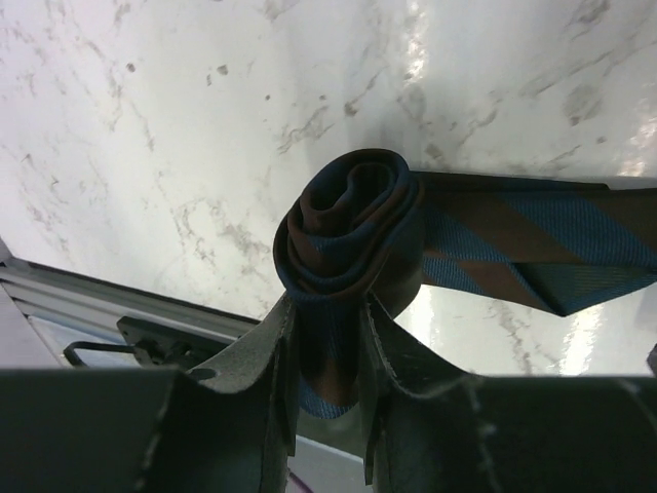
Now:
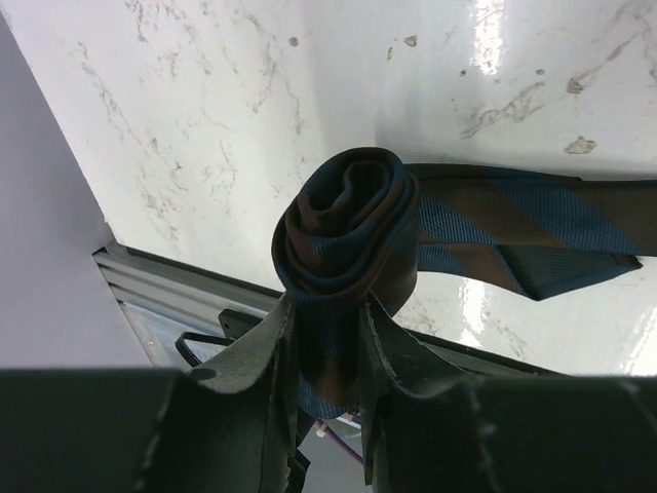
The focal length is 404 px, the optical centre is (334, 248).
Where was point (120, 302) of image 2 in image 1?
[26, 316]
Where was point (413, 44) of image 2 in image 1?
[225, 72]
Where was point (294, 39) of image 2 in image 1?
[131, 65]
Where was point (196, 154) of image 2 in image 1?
[69, 169]
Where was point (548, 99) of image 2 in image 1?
[334, 120]
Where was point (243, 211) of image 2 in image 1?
[121, 221]
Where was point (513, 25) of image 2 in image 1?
[295, 58]
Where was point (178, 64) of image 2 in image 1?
[35, 84]
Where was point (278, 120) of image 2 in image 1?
[133, 138]
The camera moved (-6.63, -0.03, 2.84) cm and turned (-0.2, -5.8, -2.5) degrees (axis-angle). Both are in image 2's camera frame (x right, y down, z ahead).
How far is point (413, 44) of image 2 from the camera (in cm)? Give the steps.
Same point in image 1: (225, 72)
Lens distortion: small
Without the rotation = (225, 72) rotated by (0.2, 5.8, 2.5) degrees = (275, 70)
Disparity in x = 275 - 413 = -138 px
Pixels from centre = 275 - 334 = -59 px
Depth = (focal length * move right - pixels from centre * move ahead) / disparity = (404 * (-6.63) - (-59) * 2.84) / (-138) = (-2678.52 - (-167.56)) / (-138) = -2510.96 / (-138) = 18.2 cm
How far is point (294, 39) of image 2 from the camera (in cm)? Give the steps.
Same point in image 1: (131, 65)
Lens distortion: small
Without the rotation = (131, 65) rotated by (0.2, 5.8, 2.5) degrees = (187, 64)
Disparity in x = 187 - 294 = -107 px
Pixels from centre = 187 - 334 = -147 px
Depth = (focal length * move right - pixels from centre * move ahead) / disparity = (404 * (-6.63) - (-147) * 2.84) / (-107) = (-2678.52 - (-417.48)) / (-107) = -2261.04 / (-107) = 21.1 cm
